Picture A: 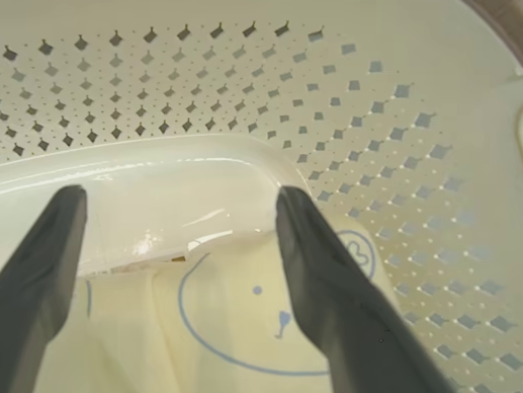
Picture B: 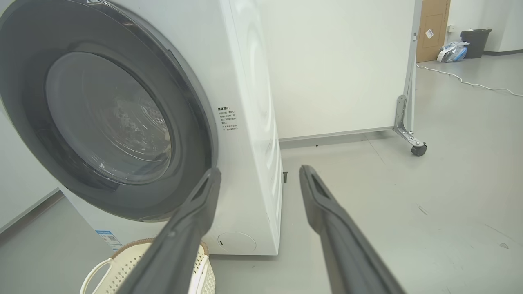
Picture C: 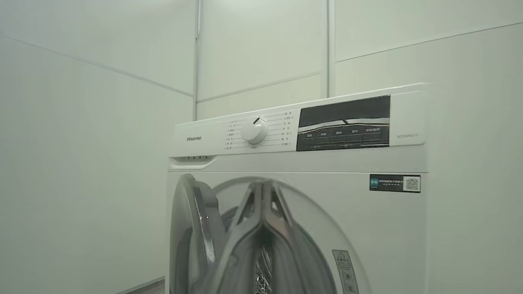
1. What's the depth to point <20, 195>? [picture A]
Looks like 0.241 metres.
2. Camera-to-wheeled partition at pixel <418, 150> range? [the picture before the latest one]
It's about 0.885 metres away.
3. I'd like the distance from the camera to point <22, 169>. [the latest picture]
I'd say 0.898 metres.
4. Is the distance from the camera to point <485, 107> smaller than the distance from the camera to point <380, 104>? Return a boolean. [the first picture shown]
true
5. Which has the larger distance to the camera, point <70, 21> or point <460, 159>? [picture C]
My answer is point <70, 21>.
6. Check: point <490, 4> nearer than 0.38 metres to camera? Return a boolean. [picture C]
false
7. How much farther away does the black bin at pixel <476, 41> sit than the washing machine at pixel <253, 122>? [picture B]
1.456 metres, approximately.
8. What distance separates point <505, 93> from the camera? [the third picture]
0.726 metres or so.
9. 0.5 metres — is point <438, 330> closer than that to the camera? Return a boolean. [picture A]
true
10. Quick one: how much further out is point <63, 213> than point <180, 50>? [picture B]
I'd say 0.707 metres.
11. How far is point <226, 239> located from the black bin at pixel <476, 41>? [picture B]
Roughly 2.910 metres.
